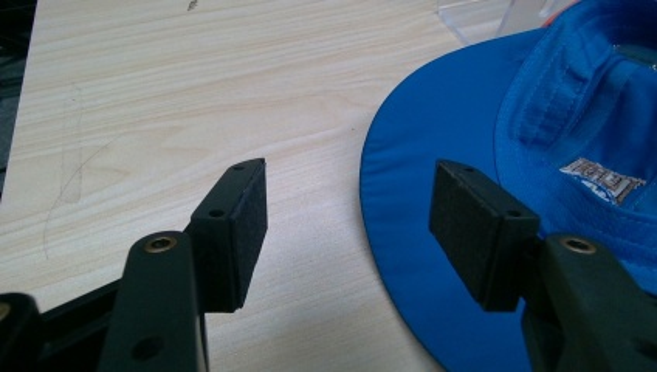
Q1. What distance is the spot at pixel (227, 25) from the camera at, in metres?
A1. 0.237 m

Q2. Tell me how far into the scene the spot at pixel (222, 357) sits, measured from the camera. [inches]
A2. 5.0 in

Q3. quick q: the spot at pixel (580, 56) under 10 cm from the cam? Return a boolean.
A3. false

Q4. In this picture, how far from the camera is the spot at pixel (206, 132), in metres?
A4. 0.185 m

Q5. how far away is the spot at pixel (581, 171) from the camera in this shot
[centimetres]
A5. 16.4 cm

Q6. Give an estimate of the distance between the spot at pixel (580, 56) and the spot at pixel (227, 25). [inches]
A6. 8.4 in

